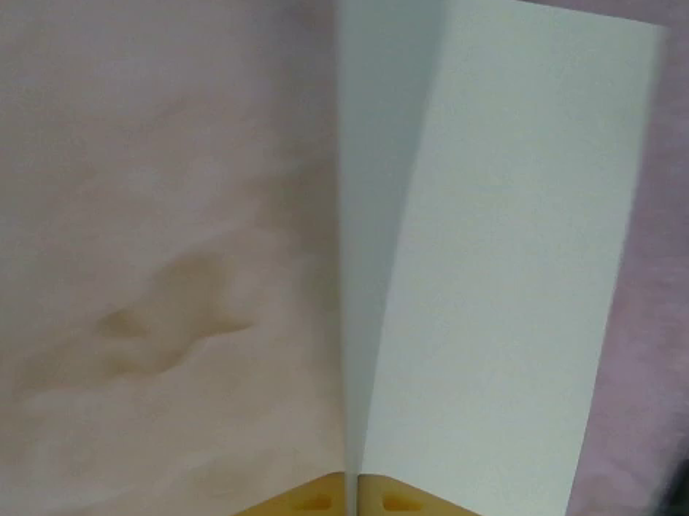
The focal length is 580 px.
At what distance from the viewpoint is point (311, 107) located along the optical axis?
193 mm

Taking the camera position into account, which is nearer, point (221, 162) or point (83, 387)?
point (83, 387)

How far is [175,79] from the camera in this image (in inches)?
6.20

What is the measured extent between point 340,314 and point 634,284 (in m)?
0.299

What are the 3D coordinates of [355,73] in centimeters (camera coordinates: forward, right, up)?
(20.8, 0.4, 6.5)

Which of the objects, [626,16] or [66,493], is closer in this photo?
[66,493]

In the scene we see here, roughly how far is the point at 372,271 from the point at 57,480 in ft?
0.394

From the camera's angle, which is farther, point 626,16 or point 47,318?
point 626,16

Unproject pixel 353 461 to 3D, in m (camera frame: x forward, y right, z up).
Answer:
(0.198, 0.003, -0.072)

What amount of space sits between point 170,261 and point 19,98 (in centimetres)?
5.1

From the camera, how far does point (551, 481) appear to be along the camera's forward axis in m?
0.301

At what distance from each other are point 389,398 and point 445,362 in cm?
3.5

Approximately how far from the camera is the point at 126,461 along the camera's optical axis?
142mm

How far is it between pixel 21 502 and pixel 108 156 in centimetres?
8.3

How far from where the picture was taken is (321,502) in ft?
0.263

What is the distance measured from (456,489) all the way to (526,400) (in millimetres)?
65

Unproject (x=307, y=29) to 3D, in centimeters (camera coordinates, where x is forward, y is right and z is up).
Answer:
(19.2, -1.2, 7.4)

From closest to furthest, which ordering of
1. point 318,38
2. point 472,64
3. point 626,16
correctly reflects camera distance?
point 318,38 → point 472,64 → point 626,16

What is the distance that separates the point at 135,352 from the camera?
146 mm

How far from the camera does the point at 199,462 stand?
157 mm

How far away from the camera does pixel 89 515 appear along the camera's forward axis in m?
0.135

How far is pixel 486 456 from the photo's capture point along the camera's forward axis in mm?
255

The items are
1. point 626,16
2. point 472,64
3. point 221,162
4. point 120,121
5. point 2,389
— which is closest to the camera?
point 2,389
